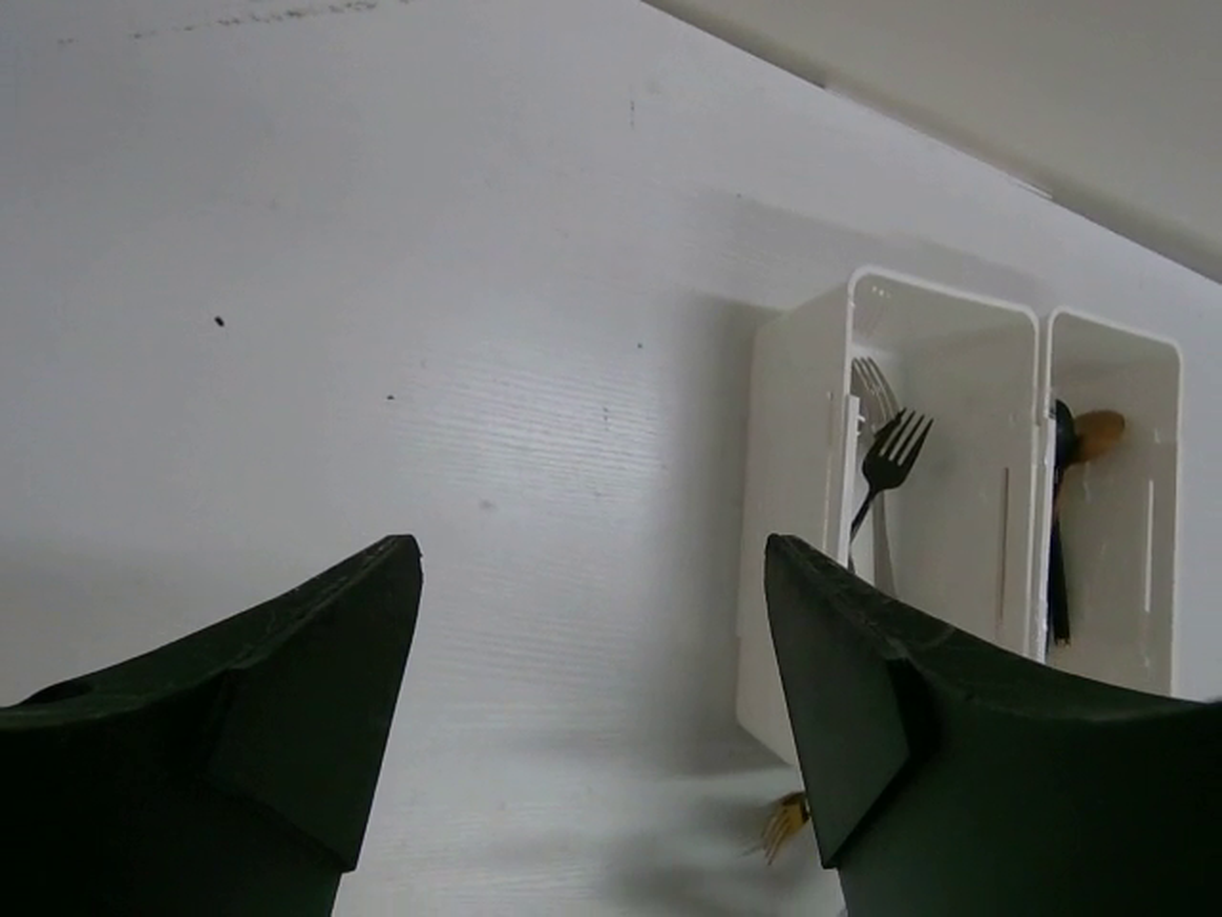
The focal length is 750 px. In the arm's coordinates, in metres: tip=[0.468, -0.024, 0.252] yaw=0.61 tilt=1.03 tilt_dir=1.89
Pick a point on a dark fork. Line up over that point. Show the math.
Dark fork: pixel (892, 453)
Where the gripper would land: (399, 537)
Offset right in the image ≈ 0.285 m
Offset up in the image ≈ 0.048 m
Image right, in the arm's axes = (cos(yaw), sin(yaw)) = (cos(0.61), sin(0.61)) = (0.820, 0.573)
Image up, in the arm's axes = (-sin(yaw), cos(yaw)) = (-0.573, 0.820)
Move = offset right × image right + offset up × image up = 0.285 × (0.820, 0.573) + 0.048 × (-0.573, 0.820) = (0.206, 0.203) m
Target = tip + move = (0.468, -0.024) + (0.206, 0.203) = (0.674, 0.179) m
Length of the move = √(0.206² + 0.203²) = 0.289 m
Lined up to begin with (within 0.02 m)? 0.289 ≥ 0.02, so no
